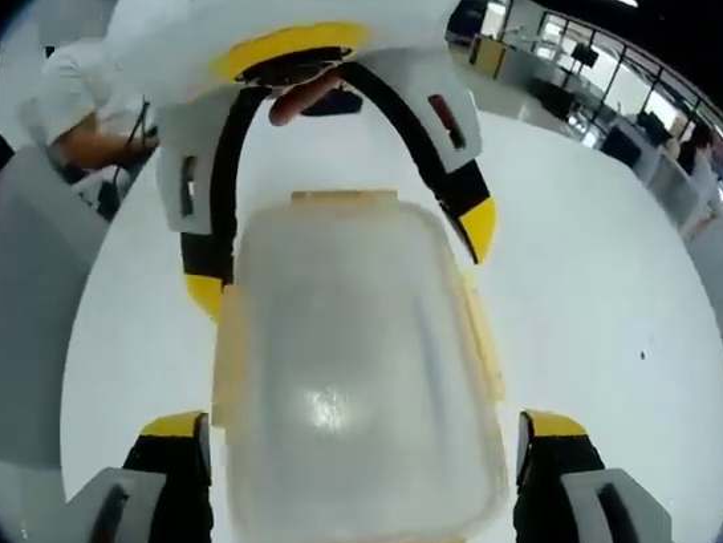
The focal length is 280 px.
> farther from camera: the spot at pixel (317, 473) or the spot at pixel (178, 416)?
spot at pixel (317, 473)
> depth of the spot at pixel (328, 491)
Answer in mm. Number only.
122
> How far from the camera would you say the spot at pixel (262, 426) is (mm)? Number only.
138
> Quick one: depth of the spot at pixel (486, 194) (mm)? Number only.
120
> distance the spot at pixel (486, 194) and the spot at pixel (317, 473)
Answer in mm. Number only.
171
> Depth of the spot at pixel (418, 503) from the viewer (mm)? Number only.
119
